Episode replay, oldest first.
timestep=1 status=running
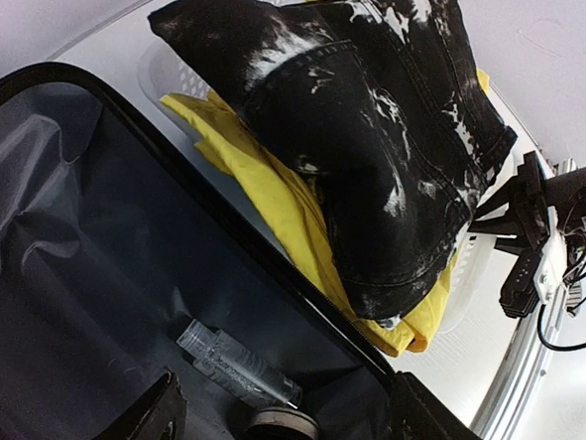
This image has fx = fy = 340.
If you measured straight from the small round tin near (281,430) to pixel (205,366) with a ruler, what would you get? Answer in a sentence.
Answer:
A straight line from the small round tin near (281,430) to pixel (205,366) would be 8.0 centimeters long.
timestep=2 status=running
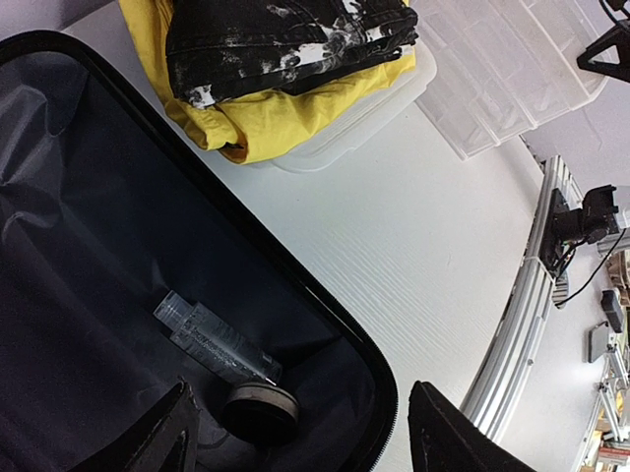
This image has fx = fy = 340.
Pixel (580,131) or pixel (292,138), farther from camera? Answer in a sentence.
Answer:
Between pixel (292,138) and pixel (580,131), the one that lies farther from the camera is pixel (580,131).
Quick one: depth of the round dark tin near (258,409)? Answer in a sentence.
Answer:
As far as I can tell, the round dark tin near (258,409) is 23.1 centimeters from the camera.
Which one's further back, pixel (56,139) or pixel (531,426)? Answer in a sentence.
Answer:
From the camera's viewpoint, the farther of pixel (56,139) and pixel (531,426) is pixel (531,426).
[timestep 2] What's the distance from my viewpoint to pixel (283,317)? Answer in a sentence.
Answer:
The distance from the camera to pixel (283,317) is 24.2 centimeters.
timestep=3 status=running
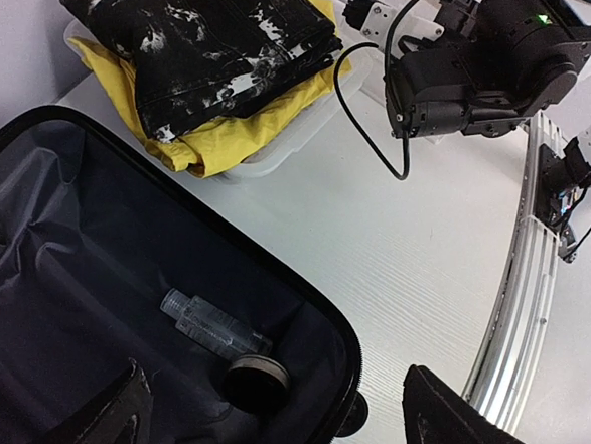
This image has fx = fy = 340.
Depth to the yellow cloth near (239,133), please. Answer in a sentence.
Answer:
The depth of the yellow cloth near (239,133) is 31.0 centimeters.
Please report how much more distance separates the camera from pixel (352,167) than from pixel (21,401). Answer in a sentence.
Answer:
The depth of pixel (352,167) exceeds that of pixel (21,401) by 21.8 centimeters.
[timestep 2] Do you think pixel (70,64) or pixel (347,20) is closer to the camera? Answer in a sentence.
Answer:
Looking at pixel (70,64) and pixel (347,20), what sits nearer the lens is pixel (70,64).
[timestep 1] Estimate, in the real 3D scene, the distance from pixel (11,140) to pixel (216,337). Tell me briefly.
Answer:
Straight-line distance, pixel (11,140) to pixel (216,337): 23.4 centimeters.
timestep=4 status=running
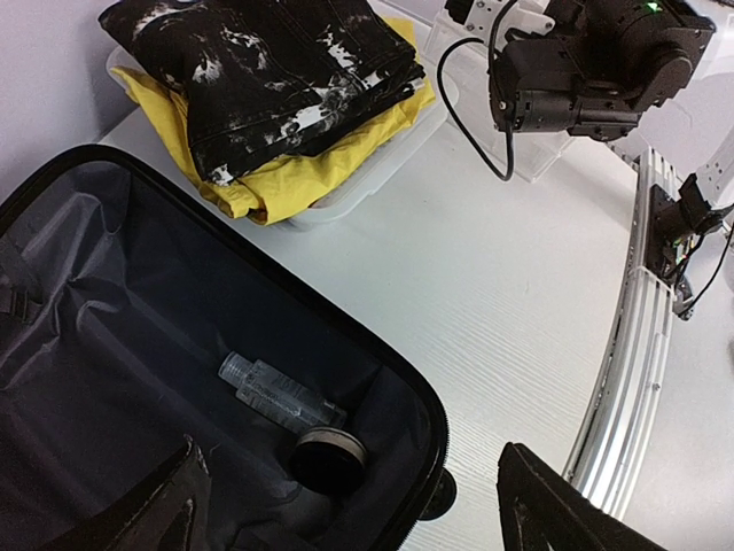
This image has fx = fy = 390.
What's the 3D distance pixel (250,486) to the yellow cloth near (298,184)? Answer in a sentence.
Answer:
Pixel (250,486) and the yellow cloth near (298,184) sit about 25.9 centimeters from each other.
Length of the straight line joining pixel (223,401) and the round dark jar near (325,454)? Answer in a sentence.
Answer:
Measured point to point, pixel (223,401) and the round dark jar near (325,454) are 10.6 centimeters apart.
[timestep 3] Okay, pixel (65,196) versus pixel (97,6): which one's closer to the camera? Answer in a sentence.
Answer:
Weighing pixel (65,196) against pixel (97,6) for camera distance, the nearer is pixel (97,6).
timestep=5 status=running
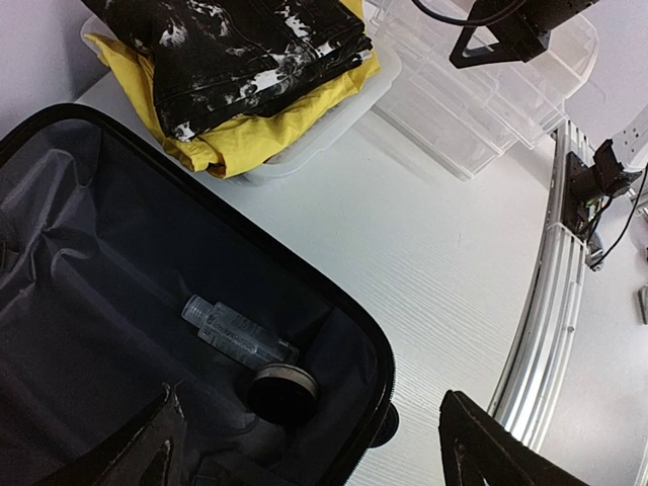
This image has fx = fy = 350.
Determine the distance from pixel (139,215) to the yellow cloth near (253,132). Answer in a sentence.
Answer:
Measured in 3D, the distance from pixel (139,215) to the yellow cloth near (253,132) is 14.7 centimeters.
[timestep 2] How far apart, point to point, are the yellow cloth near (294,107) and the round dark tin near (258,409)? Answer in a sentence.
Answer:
Taking depth into account, the yellow cloth near (294,107) and the round dark tin near (258,409) are 23.6 centimeters apart.
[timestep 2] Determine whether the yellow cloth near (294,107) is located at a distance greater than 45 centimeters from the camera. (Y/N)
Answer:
N
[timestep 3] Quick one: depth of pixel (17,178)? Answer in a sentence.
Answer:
The picture puts pixel (17,178) at a depth of 27.5 centimeters.
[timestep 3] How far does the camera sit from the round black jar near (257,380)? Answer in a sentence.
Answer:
The round black jar near (257,380) appears at a camera distance of 28.5 centimeters.
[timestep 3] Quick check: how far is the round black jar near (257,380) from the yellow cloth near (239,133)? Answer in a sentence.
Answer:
The 3D distance between the round black jar near (257,380) and the yellow cloth near (239,133) comes to 22.8 centimeters.
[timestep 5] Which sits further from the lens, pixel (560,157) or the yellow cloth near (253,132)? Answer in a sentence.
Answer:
Ranking the yellow cloth near (253,132) and pixel (560,157) by depth, the farther comes out as pixel (560,157).
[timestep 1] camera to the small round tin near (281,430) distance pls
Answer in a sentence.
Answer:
The small round tin near (281,430) is at a depth of 23.3 centimeters.
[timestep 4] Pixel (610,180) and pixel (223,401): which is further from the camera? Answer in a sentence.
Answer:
Of pixel (610,180) and pixel (223,401), the one with the larger depth is pixel (610,180).
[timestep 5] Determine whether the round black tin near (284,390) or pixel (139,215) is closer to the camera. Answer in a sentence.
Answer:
Of the round black tin near (284,390) and pixel (139,215), the lower depth value goes to the round black tin near (284,390).
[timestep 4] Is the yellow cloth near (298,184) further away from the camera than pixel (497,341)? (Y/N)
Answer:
N
